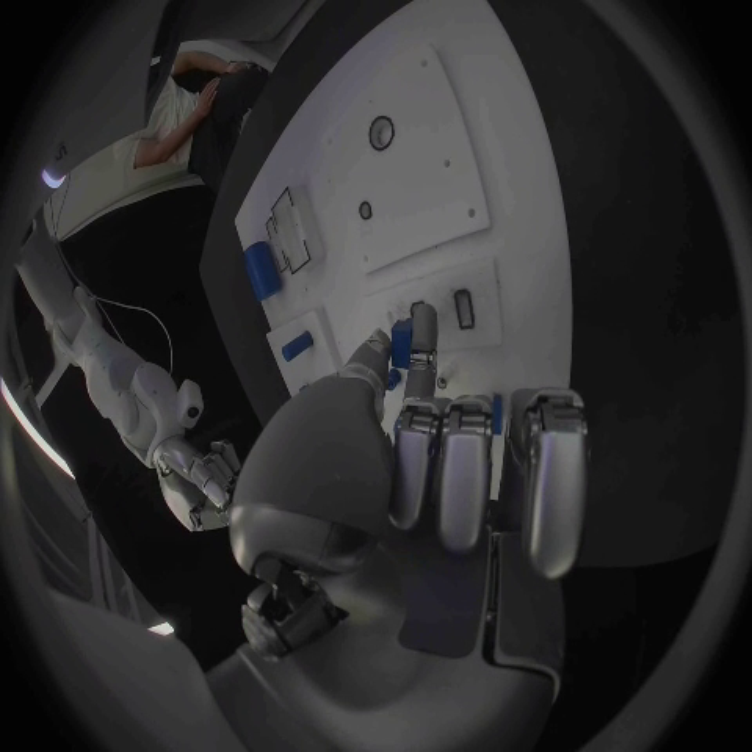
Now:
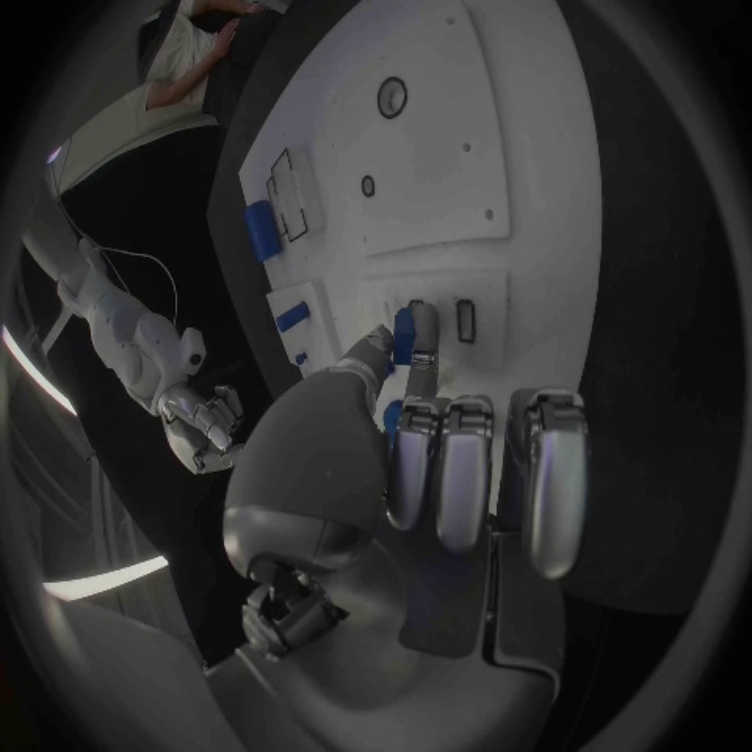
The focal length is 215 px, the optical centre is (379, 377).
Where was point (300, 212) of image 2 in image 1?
[302, 244]
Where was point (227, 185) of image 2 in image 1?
[222, 234]
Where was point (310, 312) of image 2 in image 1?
[314, 339]
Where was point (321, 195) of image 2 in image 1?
[320, 226]
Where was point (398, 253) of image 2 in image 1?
[396, 265]
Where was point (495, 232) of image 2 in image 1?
[478, 226]
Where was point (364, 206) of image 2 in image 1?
[362, 228]
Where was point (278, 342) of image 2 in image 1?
[279, 381]
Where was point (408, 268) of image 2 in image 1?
[406, 277]
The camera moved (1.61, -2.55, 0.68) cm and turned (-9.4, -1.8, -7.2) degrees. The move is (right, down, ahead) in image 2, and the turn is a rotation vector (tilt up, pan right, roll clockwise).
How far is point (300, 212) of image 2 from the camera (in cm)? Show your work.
Same point in image 1: (302, 244)
Lens distortion: too large to triangulate
Estimated depth ≈ 16.7 cm
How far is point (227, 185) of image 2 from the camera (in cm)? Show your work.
Same point in image 1: (222, 234)
Lens distortion: too large to triangulate
Estimated depth ≈ 28.1 cm
